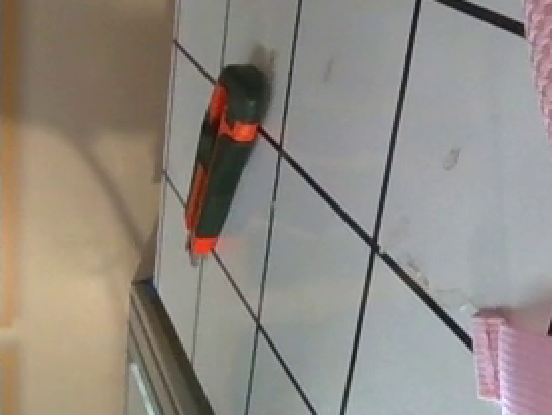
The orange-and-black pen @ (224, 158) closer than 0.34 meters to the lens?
Nope.
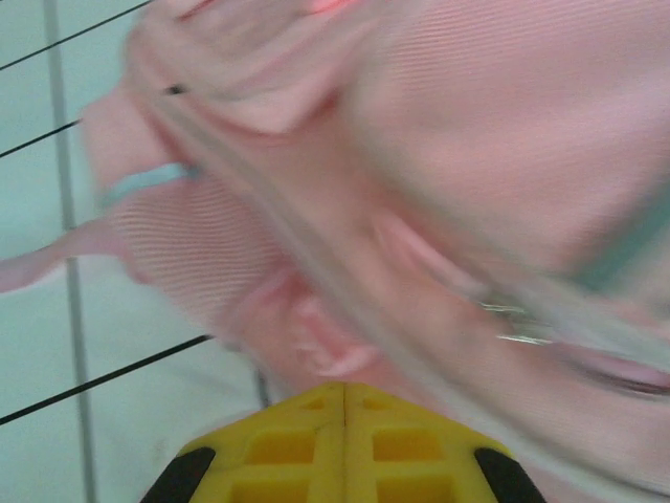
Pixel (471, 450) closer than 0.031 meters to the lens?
Nope.
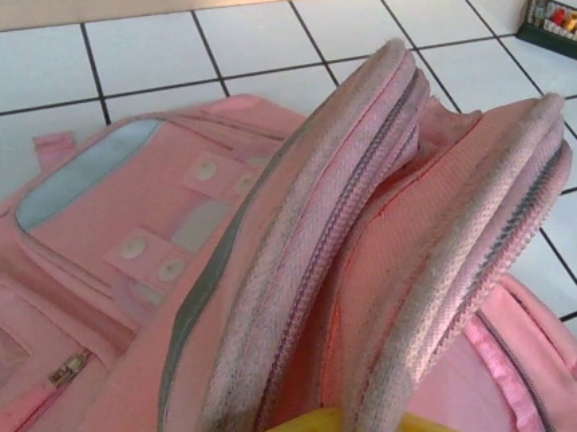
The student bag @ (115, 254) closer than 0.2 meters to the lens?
Nope.
